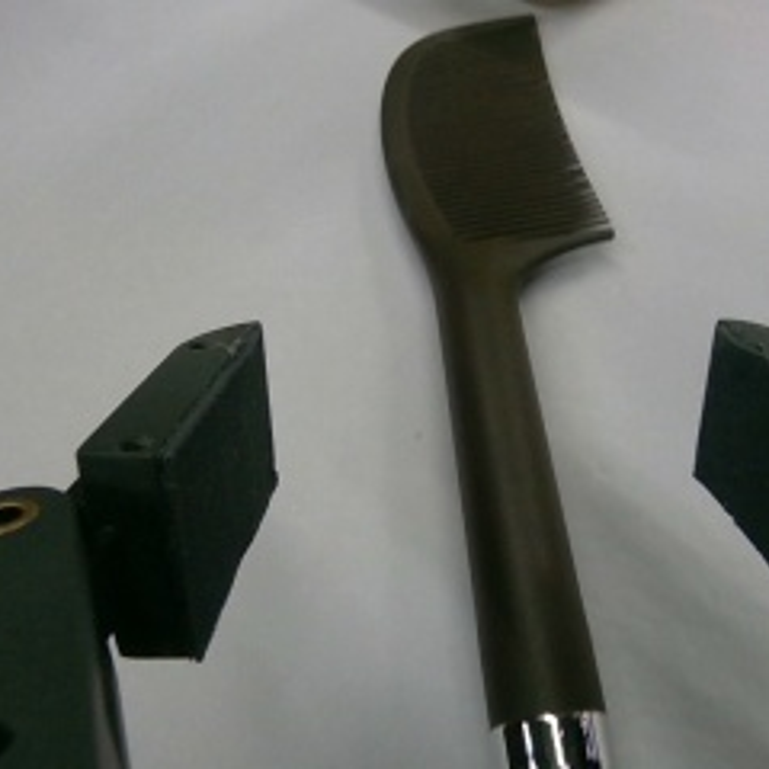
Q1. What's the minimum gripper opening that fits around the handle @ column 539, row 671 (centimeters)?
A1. 1.8

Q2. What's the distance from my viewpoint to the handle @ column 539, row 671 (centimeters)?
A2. 11.3

